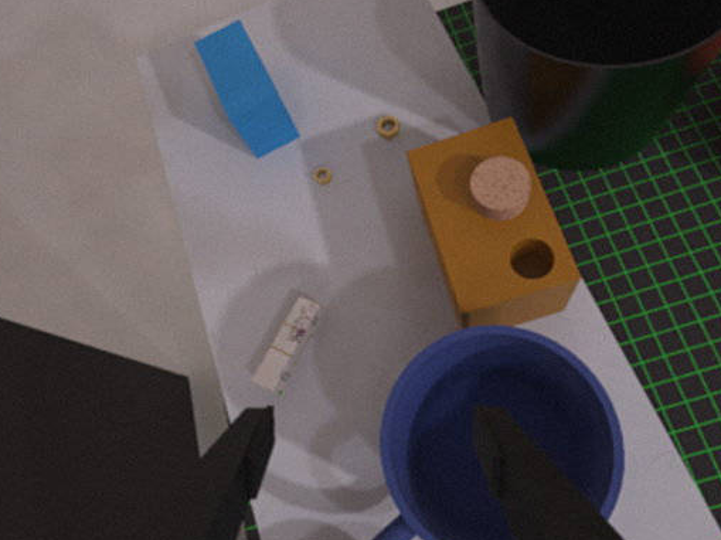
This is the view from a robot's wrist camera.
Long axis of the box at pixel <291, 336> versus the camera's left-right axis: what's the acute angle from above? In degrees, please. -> 61
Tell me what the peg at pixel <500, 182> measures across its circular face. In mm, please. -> 27
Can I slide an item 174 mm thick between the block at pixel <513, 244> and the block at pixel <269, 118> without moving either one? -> no
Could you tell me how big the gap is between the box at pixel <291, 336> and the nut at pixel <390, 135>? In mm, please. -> 114
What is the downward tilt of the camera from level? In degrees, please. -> 68
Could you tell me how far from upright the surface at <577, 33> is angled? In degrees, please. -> 90
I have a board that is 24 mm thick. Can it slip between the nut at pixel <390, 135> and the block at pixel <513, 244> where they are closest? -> yes
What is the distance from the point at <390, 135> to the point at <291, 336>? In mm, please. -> 138
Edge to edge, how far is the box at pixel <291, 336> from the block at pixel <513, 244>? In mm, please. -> 69
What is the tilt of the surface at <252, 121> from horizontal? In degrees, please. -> 90
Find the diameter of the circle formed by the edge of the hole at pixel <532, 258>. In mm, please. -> 20
